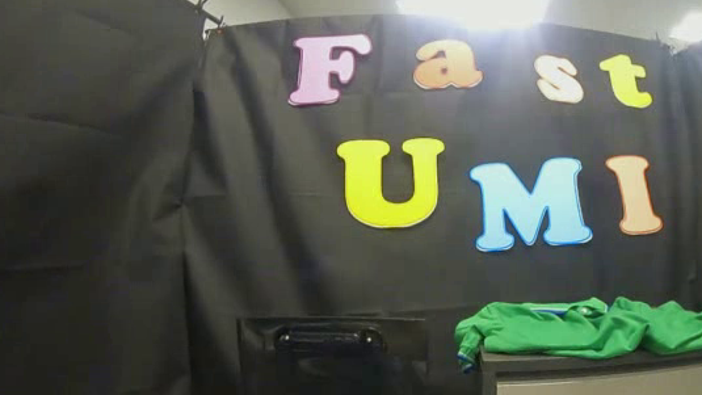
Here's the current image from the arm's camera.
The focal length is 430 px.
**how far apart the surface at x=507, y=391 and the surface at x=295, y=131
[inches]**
Straight line: 43.0 inches.

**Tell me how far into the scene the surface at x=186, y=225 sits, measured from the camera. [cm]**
That's 120.4 centimeters.

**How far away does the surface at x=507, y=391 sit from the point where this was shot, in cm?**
Depth: 39.9 centimeters.

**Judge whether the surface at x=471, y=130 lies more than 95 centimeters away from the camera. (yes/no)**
Yes.

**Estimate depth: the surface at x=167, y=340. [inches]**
Looks like 41.7 inches.

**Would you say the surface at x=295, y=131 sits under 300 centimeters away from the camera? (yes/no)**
Yes.

